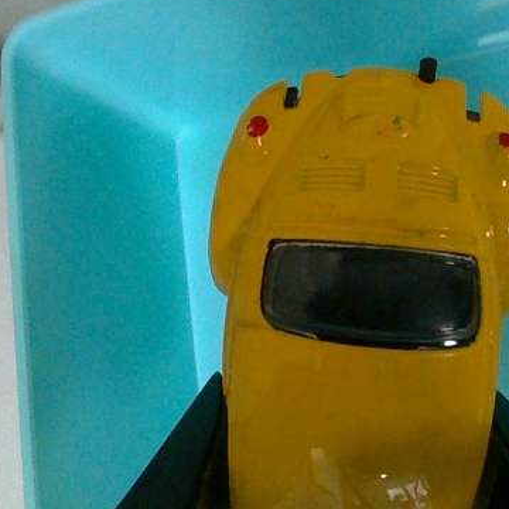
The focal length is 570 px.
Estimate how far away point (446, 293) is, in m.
0.069
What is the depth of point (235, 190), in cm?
8.1
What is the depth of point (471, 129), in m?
0.079
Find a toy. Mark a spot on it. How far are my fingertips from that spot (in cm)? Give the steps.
Where the fingertips would meet: at (333, 377), depth ≈ 10.2 cm
Toy: at (365, 334), depth ≈ 7.0 cm
Forward = object depth - fingertip depth = 7.0 - 10.2 = -3.2 cm
Right of the fingertips ≈ 0.1 cm
Down from the fingertips ≈ -1.2 cm
Total distance = sqrt(forward^2 + right^2 + down^2) = sqrt((-3.2)^2 + 0.1^2 + (-1.2)^2) = 3.4 cm
